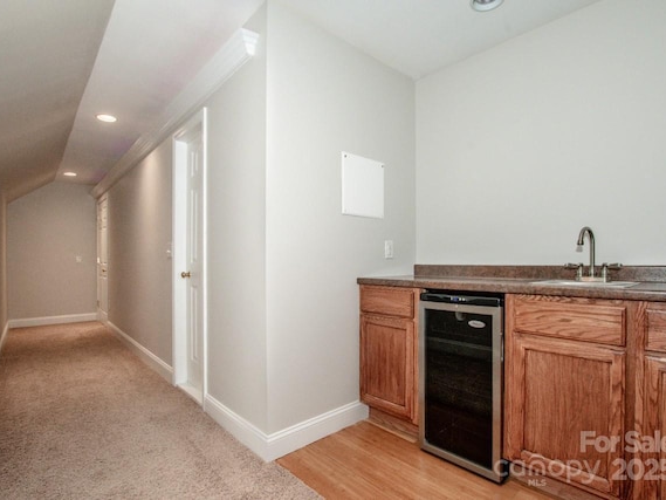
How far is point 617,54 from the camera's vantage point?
2.06 metres

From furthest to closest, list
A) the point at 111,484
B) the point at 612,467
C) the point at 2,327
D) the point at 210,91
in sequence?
the point at 2,327, the point at 210,91, the point at 111,484, the point at 612,467

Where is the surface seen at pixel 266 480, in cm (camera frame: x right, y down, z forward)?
(-32, 112, 180)

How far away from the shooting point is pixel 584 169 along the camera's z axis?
218 cm

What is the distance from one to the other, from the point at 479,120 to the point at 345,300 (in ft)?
5.16

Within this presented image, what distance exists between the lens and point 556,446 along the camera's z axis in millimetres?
1655

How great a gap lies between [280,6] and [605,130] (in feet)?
6.36

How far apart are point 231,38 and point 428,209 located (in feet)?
5.89

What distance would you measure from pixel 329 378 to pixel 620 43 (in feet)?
8.21

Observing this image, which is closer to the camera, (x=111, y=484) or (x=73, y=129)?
(x=111, y=484)

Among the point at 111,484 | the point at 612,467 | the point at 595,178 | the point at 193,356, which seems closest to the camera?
the point at 612,467

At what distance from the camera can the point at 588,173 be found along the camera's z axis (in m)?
2.17

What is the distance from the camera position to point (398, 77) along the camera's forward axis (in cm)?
283

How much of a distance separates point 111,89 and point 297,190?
5.92ft

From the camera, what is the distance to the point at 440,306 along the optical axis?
2.01m

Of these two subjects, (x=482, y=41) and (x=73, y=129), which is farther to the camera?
(x=73, y=129)

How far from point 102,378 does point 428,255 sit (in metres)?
3.11

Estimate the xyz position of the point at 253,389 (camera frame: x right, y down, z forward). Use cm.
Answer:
(-45, 79, 211)

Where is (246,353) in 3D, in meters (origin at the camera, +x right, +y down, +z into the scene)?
(-0.51, 0.60, 2.17)

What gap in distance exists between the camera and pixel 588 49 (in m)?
2.15

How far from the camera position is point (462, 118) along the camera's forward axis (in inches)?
107

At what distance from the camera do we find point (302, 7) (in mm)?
2076
